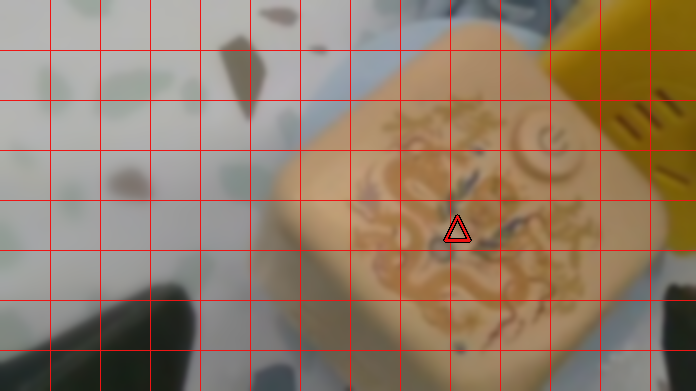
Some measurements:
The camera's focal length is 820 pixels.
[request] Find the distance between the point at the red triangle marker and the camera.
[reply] 0.135 metres
